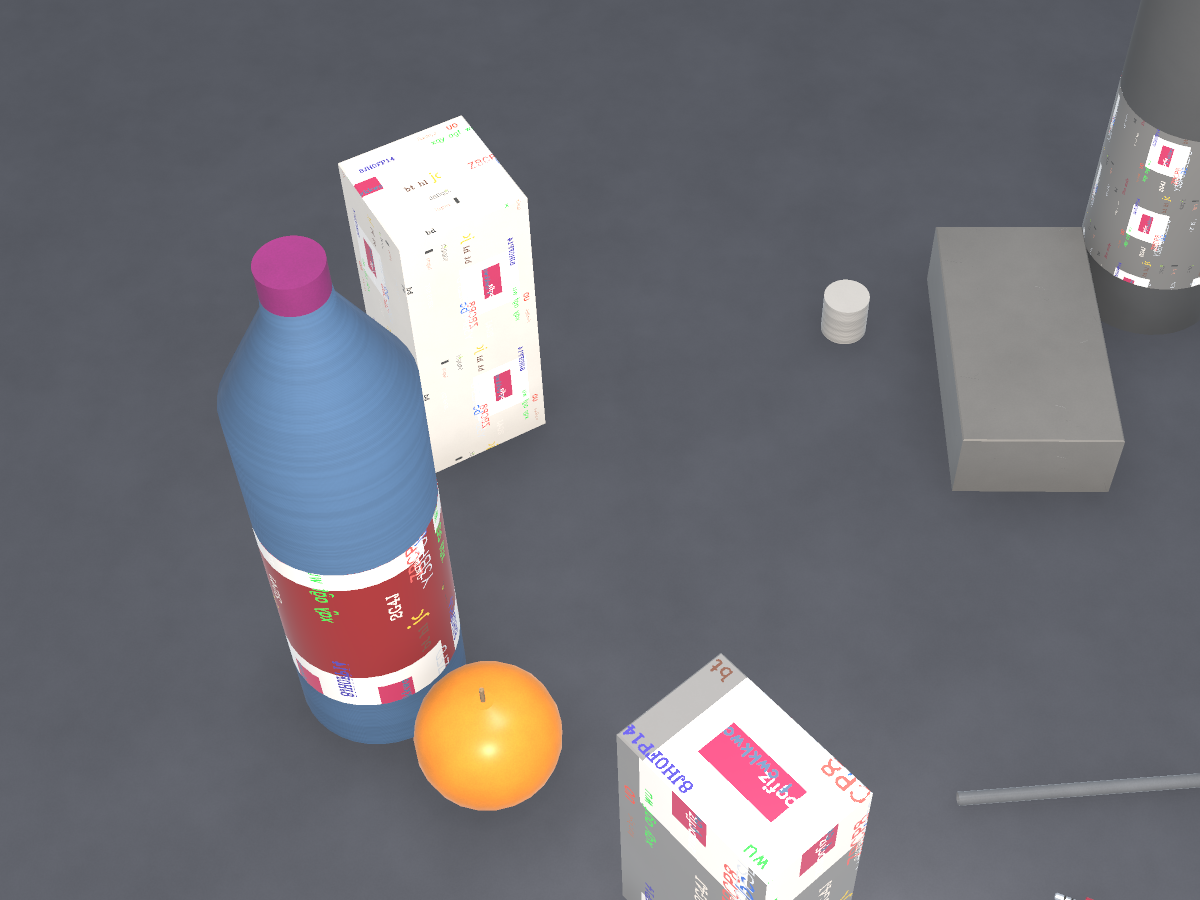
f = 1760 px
- Which lies at the greater depth: the cylinder at x=845, y=311 or the box at x=451, y=281?
A) the box
B) the cylinder
- B
- What's the z-distance of the bottle at x=341, y=497 from the camera?
A) 162.0 cm
B) 75.1 cm
C) 349.3 cm
D) 753.2 cm
- B
- What margin of depth does the point at x=1073, y=230 have over the point at x=275, y=865?
A) 19.4 cm
B) 112.4 cm
C) 34.9 cm
D) 62.6 cm
- A
- In this image, which is closer: the point at x=831, y=315 or the point at x=306, y=448?
A) the point at x=831, y=315
B) the point at x=306, y=448
- B
- Does the point at x=128, y=29 lie farther from the camera than the point at x=963, y=244?
A) No
B) Yes
- B
- what is distance of the point at x=497, y=344 to the camera
A) 97.3 cm
B) 47.9 cm
C) 198.0 cm
- A
